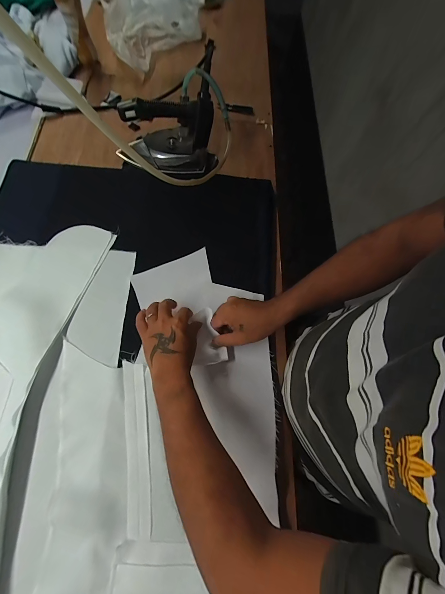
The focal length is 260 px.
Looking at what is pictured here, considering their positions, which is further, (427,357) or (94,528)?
(94,528)

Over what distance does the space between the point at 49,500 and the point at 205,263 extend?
18.20 inches

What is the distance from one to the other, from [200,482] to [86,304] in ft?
1.241

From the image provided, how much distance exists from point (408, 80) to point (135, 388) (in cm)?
116.8

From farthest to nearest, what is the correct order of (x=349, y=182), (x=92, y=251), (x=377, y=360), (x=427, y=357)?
(x=349, y=182), (x=92, y=251), (x=377, y=360), (x=427, y=357)

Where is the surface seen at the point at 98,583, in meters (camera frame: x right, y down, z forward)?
(-0.178, 0.407, 0.367)

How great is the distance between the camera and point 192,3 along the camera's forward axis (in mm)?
947

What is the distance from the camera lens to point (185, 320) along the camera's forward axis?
416 mm

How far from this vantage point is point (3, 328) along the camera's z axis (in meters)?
0.449

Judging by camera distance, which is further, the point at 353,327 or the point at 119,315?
the point at 119,315

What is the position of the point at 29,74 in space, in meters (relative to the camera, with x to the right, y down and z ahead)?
(-0.498, -0.572, 0.650)

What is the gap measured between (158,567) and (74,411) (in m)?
0.257

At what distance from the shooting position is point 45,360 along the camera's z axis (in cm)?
44.0

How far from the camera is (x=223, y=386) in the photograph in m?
0.463

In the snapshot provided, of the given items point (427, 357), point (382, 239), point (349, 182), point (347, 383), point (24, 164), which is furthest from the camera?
point (349, 182)

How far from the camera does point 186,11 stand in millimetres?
803

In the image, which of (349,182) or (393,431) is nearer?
(393,431)

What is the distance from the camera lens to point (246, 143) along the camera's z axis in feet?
2.342

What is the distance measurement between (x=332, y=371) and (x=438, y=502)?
0.163 metres

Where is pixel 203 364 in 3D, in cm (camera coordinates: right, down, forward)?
(-3.4, 12.0, 45.7)

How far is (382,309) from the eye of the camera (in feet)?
0.948

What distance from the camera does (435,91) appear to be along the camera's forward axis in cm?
64.4

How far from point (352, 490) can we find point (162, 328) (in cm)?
33.3
